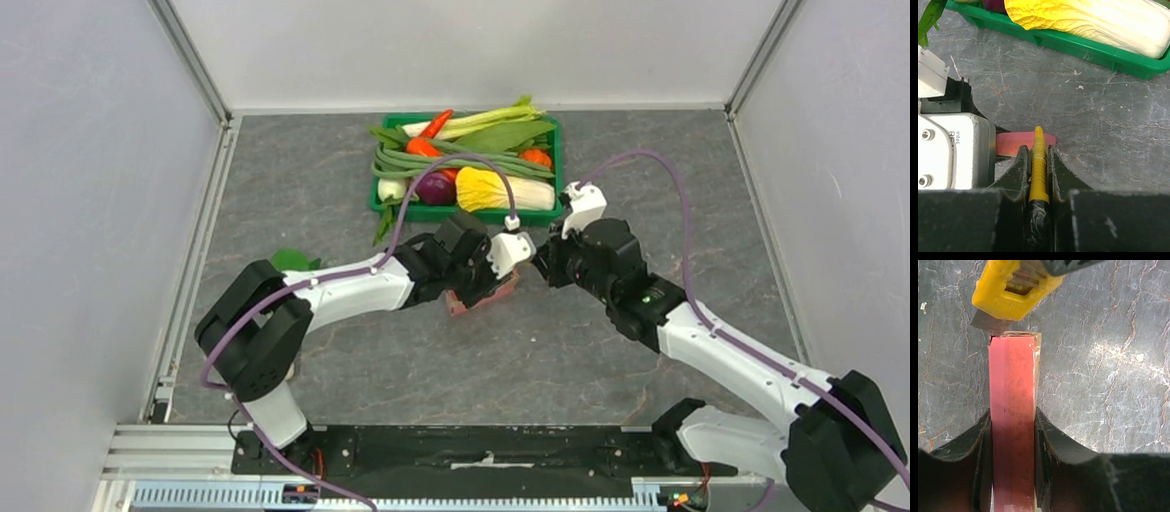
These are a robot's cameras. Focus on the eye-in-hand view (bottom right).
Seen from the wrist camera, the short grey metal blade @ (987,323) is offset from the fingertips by 1 cm to the left.
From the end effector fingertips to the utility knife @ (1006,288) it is 10 cm.
